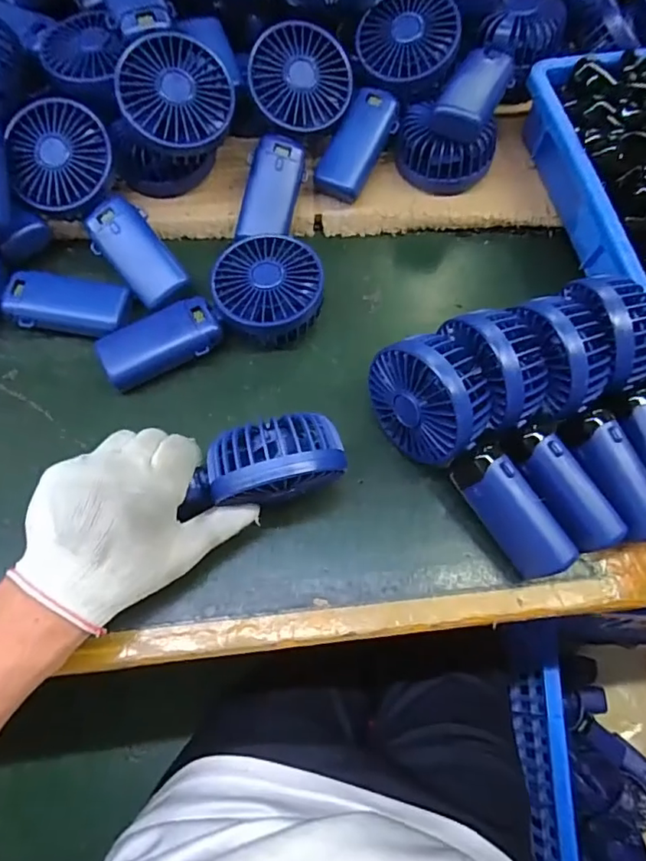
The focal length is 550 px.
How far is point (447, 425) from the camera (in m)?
0.357
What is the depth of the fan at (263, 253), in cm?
45.8
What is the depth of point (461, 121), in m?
0.456
